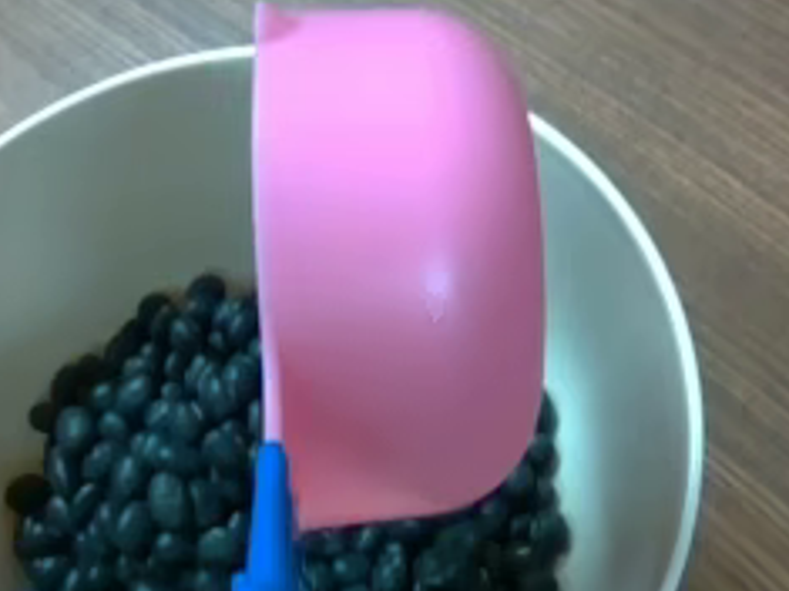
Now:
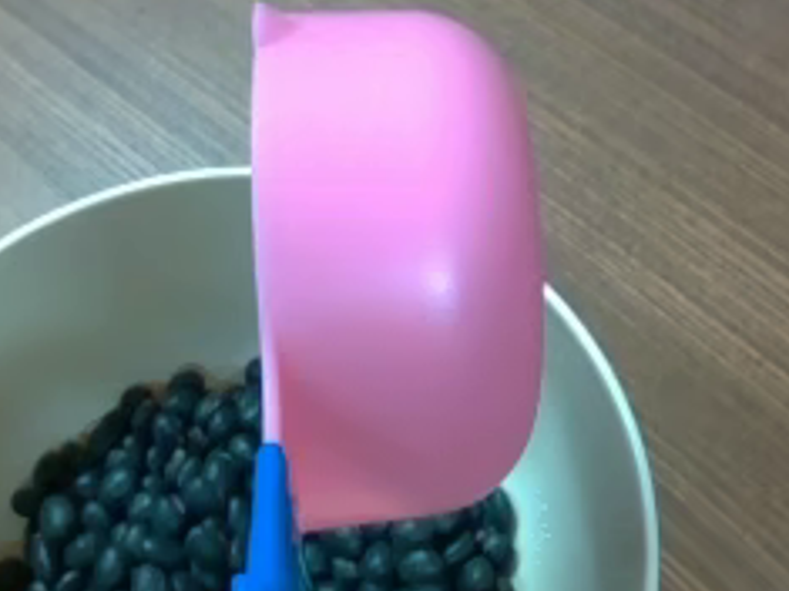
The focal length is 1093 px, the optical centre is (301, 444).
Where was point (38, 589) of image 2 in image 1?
[57, 504]
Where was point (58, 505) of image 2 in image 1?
[75, 417]
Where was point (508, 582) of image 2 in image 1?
[549, 483]
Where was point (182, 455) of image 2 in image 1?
[202, 360]
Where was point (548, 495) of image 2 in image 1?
[591, 393]
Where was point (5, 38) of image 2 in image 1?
out of view
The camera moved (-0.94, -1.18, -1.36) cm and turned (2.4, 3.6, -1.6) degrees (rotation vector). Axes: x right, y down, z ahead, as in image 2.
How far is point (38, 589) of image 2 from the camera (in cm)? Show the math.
Same point in image 1: (57, 504)
Lens distortion: small
With the camera's turn undone = (57, 504) rotated by (-2.4, -3.6, 1.6) degrees = (-19, 543)
Shift in x = -19 − 38 = -57 px
Pixels from centre = -19 − 301 = -320 px
Depth = (focal length × move right − pixels from centre × move ahead) / shift = (1093 × (-0.94) − (-320) × (-1.36)) / (-57) = (-1027.42 − 435.2) / (-57) = -1462.62 / (-57) = 25.7 cm
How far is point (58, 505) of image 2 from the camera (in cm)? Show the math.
Same point in image 1: (75, 417)
Lens distortion: small
With the camera's turn undone = (75, 417) rotated by (-2.4, -3.6, 1.6) degrees = (3, 455)
Shift in x = 3 − 58 = -55 px
Pixels from centre = 3 − 301 = -298 px
Depth = (focal length × move right − pixels from centre × move ahead) / shift = (1093 × (-0.94) − (-298) × (-1.36)) / (-55) = (-1027.42 − 405.28) / (-55) = -1432.7 / (-55) = 26.0 cm
